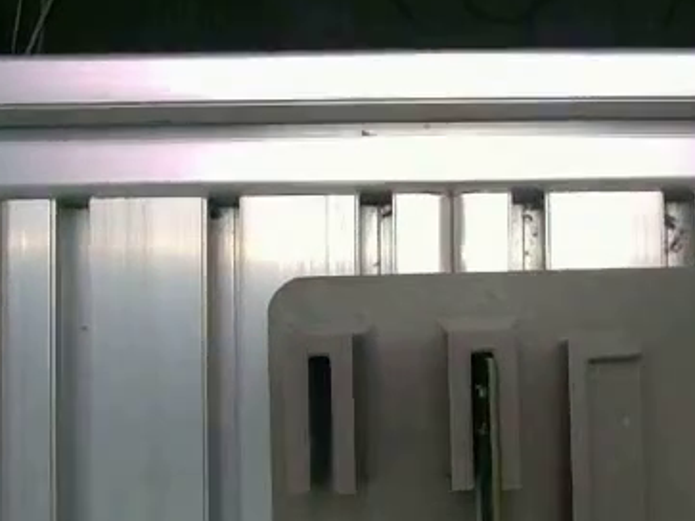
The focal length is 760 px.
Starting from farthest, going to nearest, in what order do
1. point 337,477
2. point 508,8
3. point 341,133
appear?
1. point 508,8
2. point 341,133
3. point 337,477

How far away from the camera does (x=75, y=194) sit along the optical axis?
211mm

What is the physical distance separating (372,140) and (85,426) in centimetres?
10.6

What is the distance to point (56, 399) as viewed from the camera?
0.677 feet

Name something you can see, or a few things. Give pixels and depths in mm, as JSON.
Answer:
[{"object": "slotted block", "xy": [460, 424], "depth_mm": 168}]

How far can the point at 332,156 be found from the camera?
0.669ft

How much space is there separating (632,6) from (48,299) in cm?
100.9

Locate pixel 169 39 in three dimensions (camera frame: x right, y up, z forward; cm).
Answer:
(-24.0, 30.1, 110.1)

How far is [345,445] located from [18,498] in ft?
0.315

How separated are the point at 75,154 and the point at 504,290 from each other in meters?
0.118

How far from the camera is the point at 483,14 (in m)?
1.049

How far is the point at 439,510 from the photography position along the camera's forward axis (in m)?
0.183

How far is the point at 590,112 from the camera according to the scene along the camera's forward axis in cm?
19.8

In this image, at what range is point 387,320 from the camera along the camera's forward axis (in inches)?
7.46

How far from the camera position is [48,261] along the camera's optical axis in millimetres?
210

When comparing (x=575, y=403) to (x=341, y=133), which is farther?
(x=341, y=133)

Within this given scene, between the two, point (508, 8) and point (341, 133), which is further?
point (508, 8)

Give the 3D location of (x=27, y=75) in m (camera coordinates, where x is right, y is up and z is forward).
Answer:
(-0.083, 0.048, 0.213)
